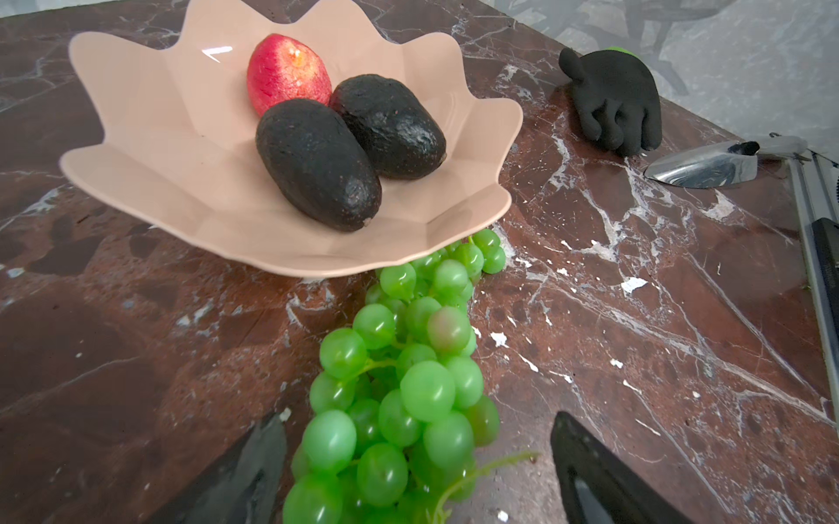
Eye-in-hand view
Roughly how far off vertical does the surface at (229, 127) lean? roughly 58°
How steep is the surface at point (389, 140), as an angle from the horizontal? roughly 62°
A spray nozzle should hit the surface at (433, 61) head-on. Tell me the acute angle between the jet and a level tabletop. roughly 39°
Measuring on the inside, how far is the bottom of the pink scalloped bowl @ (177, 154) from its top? roughly 6.0 centimeters
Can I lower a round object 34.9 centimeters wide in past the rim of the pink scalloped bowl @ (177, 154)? no
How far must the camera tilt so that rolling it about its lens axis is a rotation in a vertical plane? roughly 54°
